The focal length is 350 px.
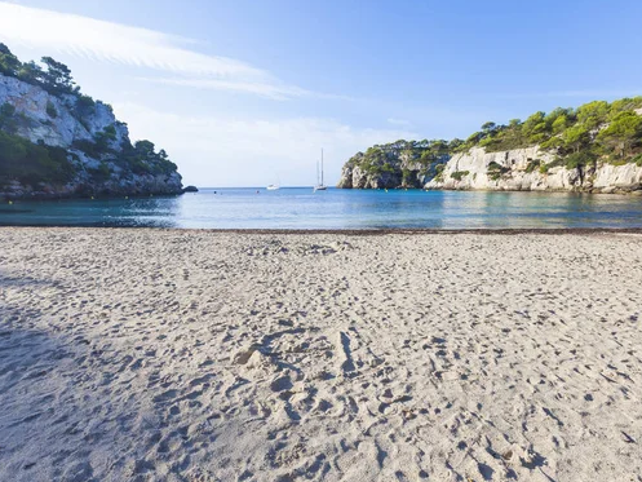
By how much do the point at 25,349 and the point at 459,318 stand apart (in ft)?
24.0

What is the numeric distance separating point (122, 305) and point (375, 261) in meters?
7.84

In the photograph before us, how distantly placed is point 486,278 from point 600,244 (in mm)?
9556

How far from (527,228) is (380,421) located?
2313 centimetres

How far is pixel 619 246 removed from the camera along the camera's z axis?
1537 cm

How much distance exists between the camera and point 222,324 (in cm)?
627

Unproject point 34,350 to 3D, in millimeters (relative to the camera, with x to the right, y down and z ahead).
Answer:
(-4274, 1635, 5001)

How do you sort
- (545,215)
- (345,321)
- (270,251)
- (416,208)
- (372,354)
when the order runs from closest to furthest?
(372,354) → (345,321) → (270,251) → (545,215) → (416,208)

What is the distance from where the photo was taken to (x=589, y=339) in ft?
19.6

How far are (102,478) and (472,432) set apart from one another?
3.49 metres

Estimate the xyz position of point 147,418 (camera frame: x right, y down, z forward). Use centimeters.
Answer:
(-186, 190, 368)

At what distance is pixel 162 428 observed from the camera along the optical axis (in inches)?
139

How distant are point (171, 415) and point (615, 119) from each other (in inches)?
3643

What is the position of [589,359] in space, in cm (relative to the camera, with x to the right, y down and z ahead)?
(389, 173, 528)

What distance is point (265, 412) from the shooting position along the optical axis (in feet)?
12.8

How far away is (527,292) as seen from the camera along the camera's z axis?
8641mm

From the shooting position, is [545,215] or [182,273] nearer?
[182,273]

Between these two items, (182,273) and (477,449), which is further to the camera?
(182,273)

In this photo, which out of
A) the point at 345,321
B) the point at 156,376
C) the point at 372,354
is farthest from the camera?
the point at 345,321

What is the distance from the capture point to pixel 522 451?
3425 mm

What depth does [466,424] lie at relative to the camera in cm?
382

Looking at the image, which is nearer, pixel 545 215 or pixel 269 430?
pixel 269 430

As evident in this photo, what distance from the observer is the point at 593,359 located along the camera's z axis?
17.3 ft
